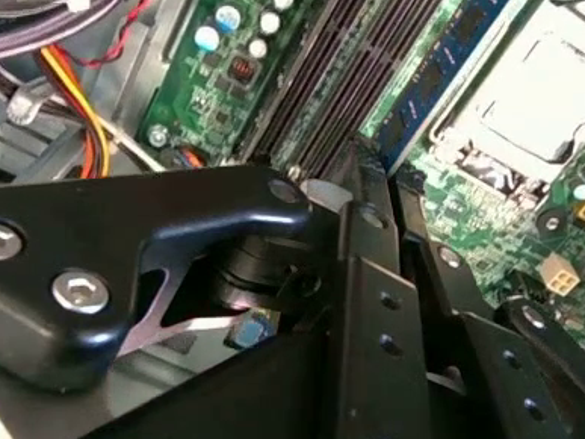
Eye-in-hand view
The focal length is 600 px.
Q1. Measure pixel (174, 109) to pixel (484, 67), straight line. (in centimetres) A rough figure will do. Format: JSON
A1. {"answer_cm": 11}

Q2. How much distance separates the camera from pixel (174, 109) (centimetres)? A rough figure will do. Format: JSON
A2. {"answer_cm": 22}

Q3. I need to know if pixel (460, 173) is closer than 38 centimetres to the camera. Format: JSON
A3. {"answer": true}

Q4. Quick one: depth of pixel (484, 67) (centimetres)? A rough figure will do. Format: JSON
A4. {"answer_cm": 20}

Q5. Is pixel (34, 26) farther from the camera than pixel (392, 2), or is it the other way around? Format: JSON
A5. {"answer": "pixel (392, 2)"}

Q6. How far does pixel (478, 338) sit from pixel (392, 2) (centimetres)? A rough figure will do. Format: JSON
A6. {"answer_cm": 13}

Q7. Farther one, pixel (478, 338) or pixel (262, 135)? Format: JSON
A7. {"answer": "pixel (262, 135)"}

